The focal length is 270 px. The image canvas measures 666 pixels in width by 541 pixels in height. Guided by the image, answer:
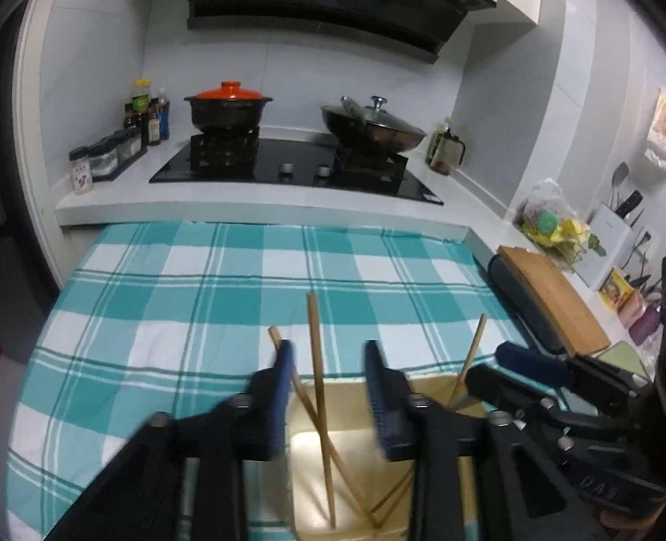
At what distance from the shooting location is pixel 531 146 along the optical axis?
23.81 inches

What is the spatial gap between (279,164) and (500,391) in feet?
2.255

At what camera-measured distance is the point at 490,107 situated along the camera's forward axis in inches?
29.14

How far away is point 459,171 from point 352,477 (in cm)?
105.5

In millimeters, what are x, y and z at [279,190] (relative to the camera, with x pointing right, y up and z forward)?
(-113, 171, 562)

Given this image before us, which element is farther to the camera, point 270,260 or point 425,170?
point 425,170

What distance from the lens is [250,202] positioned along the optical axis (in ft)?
1.651

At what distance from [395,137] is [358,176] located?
5.74 inches

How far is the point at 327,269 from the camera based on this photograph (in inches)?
18.57

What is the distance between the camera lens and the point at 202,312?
1.143 feet

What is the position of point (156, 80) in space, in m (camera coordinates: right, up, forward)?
(-0.638, 0.703, 0.668)

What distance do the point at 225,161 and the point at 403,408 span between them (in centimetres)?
69.7

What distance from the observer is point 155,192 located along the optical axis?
1.565 feet

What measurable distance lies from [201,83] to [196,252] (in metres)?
0.745

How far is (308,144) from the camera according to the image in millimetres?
905

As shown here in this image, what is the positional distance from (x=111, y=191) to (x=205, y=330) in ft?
1.461

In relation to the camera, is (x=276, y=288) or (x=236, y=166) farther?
(x=236, y=166)

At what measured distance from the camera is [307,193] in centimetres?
57.2

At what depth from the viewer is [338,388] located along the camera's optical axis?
0.619 ft

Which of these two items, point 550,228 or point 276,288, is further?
point 550,228

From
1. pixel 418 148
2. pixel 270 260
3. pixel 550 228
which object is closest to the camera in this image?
pixel 270 260

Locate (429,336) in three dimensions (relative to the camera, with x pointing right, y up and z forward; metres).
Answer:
(0.149, -0.100, 0.397)

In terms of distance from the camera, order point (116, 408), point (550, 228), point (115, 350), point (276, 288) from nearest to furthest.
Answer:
point (116, 408) < point (115, 350) < point (276, 288) < point (550, 228)
